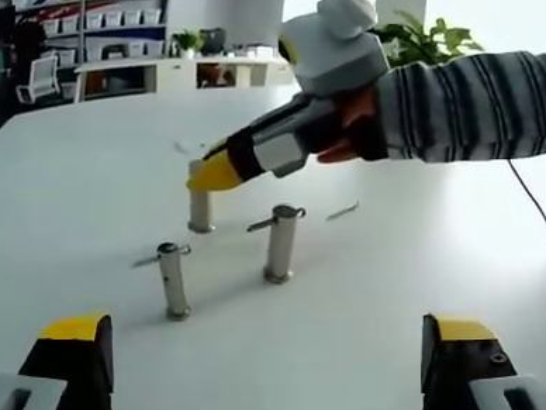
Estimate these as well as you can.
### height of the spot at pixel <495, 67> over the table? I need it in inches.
Approx. 7.9 inches.

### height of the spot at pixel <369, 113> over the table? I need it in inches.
Approx. 5.5 inches.

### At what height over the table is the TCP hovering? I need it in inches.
Approx. 3.0 inches.

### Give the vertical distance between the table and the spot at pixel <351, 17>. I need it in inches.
Approx. 8.2 inches.

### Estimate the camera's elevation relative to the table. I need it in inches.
Approx. 7.1 inches.

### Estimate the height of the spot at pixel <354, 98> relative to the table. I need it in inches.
Approx. 5.9 inches.

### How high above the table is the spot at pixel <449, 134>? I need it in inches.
Approx. 5.5 inches.

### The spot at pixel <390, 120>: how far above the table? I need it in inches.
Approx. 5.5 inches.

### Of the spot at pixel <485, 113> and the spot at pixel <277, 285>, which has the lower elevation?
The spot at pixel <277, 285>.

